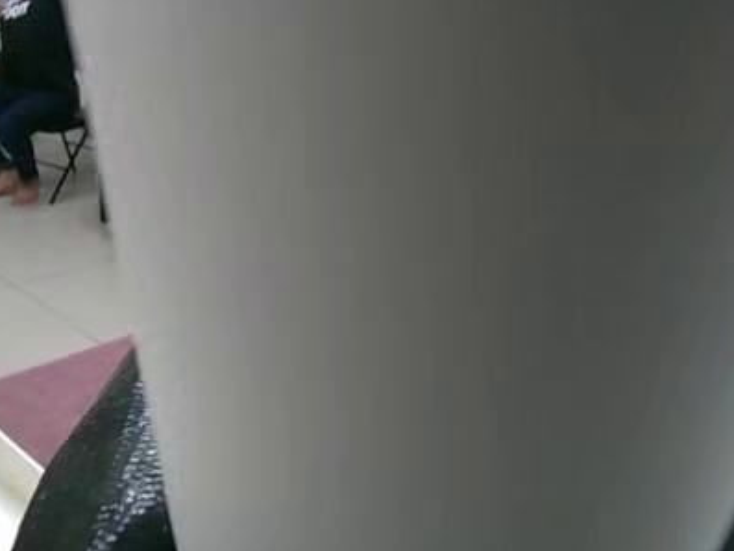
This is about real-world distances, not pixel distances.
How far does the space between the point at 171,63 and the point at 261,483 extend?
1.17 inches

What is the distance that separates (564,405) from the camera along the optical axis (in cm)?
4.7

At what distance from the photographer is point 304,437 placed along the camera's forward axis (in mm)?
50

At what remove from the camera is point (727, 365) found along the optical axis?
49 mm

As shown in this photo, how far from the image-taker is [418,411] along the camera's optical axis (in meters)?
0.05

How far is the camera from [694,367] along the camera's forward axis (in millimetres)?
48

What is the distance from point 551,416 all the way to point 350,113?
0.075 ft

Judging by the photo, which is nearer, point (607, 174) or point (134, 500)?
point (607, 174)

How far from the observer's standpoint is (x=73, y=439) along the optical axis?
67 mm

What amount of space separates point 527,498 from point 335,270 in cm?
2.1

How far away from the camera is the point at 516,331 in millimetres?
44

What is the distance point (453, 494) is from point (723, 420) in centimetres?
1.9

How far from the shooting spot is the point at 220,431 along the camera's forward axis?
0.05 m

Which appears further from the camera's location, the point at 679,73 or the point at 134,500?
the point at 134,500

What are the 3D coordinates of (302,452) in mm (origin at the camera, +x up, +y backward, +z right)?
(-12, -51, -4)

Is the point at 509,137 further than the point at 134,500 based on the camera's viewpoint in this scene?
No

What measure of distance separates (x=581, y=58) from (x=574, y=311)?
1.4cm

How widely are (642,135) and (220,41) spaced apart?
0.072 feet

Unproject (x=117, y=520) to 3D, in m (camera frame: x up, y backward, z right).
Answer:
(-0.019, -0.059, -0.020)

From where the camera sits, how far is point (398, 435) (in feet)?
0.16

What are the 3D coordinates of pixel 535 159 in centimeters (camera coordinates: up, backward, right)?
(0.6, -3.9, 0.8)
